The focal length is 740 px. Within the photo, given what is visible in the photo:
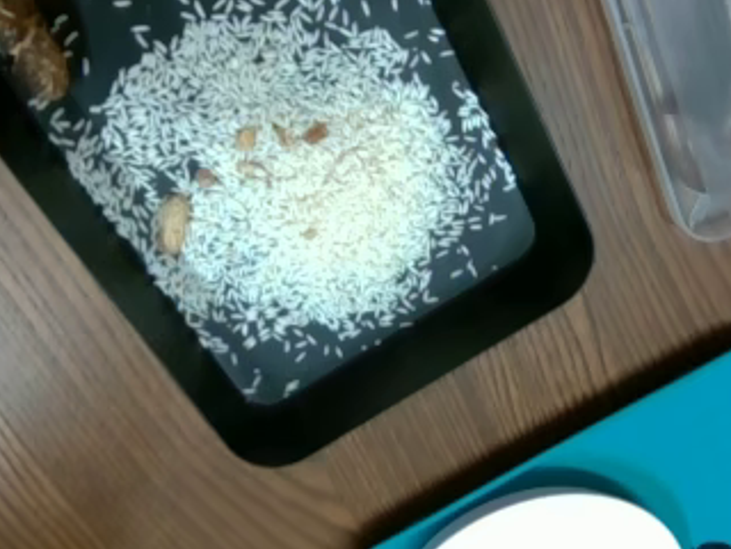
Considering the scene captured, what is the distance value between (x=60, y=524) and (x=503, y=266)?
259 millimetres

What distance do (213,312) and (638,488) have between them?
0.270 m

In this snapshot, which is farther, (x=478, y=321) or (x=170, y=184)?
(x=478, y=321)

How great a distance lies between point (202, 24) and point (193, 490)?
226mm

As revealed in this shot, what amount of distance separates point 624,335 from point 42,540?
32.2 cm

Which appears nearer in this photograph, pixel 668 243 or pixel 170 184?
pixel 170 184

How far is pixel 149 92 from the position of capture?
1.002 ft

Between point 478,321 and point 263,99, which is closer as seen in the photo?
point 263,99

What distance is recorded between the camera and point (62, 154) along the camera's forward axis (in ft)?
1.003

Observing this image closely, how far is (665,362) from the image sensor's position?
1.349 feet

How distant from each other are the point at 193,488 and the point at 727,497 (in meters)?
0.319

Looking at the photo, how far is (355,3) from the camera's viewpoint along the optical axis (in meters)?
0.312

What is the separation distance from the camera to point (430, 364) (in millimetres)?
366

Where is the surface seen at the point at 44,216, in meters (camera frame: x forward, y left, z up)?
(0.313, 0.138, 0.025)

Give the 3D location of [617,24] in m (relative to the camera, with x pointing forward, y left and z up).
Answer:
(0.338, -0.111, 0.110)

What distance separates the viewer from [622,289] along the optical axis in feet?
1.277

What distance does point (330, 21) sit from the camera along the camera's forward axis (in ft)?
1.024

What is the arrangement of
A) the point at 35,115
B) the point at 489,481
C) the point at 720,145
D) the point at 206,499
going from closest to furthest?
the point at 35,115 < the point at 720,145 < the point at 206,499 < the point at 489,481

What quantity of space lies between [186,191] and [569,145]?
0.179 metres

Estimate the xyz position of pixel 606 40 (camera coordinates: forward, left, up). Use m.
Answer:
(0.342, -0.107, 0.105)

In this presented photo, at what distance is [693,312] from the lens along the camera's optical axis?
15.89 inches

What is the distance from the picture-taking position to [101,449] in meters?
0.357

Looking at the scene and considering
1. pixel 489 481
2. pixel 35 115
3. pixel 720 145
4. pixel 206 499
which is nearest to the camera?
pixel 35 115
